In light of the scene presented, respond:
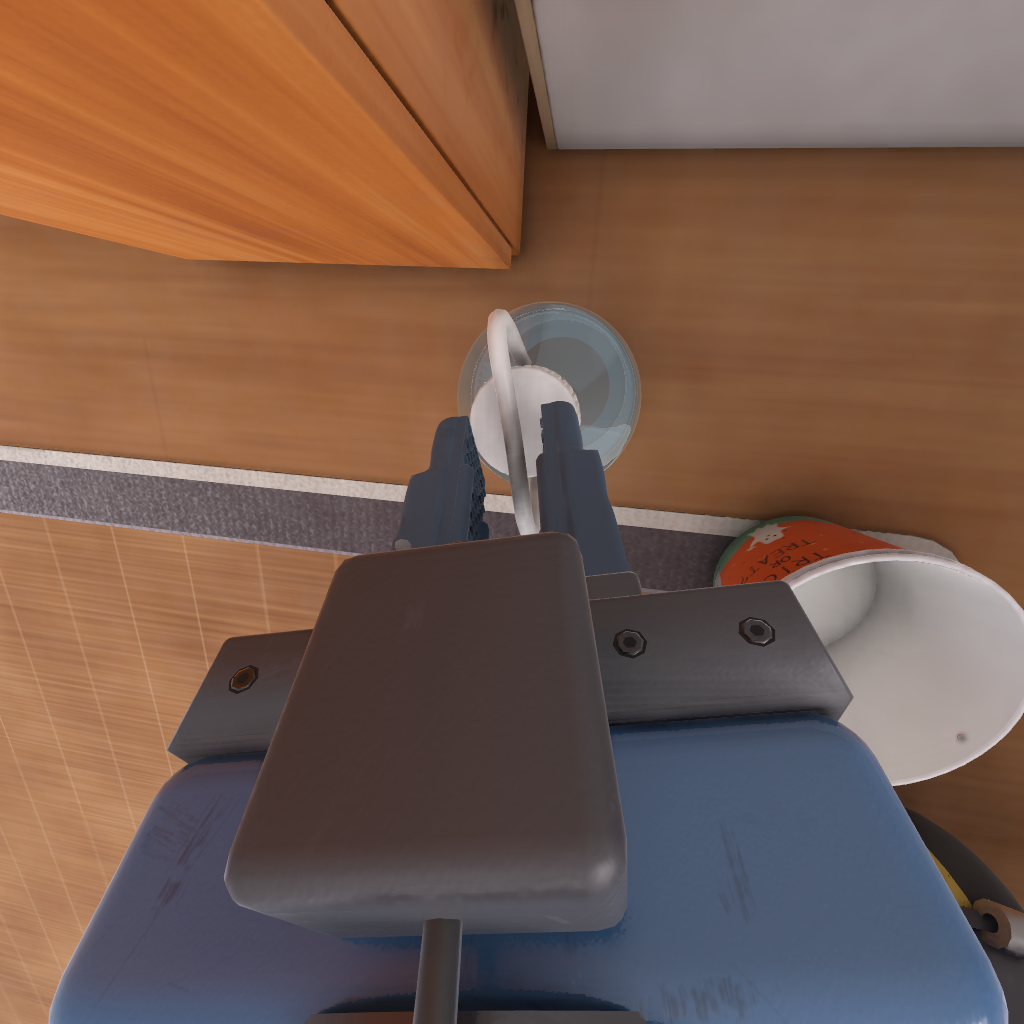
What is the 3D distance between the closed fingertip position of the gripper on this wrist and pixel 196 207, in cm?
22.3

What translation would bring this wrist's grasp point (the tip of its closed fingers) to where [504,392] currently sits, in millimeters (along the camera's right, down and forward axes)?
(-2, -16, -8)

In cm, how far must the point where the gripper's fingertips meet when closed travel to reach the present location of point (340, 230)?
20.5

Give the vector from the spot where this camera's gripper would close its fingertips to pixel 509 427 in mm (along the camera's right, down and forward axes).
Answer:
(-1, -5, -4)

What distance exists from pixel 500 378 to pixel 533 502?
59mm

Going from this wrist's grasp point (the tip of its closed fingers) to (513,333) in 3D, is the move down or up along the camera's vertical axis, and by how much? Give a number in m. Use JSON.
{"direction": "up", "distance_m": 0.042}

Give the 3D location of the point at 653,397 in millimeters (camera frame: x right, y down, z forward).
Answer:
(125, -101, 409)

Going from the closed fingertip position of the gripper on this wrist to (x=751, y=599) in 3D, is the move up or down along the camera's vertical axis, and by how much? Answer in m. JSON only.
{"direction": "down", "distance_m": 0.036}

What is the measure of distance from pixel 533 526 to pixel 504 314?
7.1 centimetres

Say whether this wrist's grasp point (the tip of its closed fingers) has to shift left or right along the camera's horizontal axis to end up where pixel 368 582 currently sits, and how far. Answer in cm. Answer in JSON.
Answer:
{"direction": "left", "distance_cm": 1.7}

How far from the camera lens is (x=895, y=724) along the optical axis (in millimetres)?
351

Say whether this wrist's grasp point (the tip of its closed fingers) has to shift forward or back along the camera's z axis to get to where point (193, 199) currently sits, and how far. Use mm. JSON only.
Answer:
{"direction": "forward", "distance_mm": 66}

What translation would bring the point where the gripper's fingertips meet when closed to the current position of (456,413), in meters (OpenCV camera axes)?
(-0.053, -0.071, 0.286)

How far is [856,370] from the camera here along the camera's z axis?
0.377 metres

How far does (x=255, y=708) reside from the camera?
0.070 m

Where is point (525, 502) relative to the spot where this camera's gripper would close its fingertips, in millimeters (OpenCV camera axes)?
(5, 19, 2)

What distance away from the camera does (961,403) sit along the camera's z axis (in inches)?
14.64

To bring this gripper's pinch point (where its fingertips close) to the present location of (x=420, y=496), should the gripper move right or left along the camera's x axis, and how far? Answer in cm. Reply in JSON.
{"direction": "left", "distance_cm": 2.3}

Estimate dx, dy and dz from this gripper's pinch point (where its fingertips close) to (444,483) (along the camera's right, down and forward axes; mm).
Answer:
(-17, 15, -36)
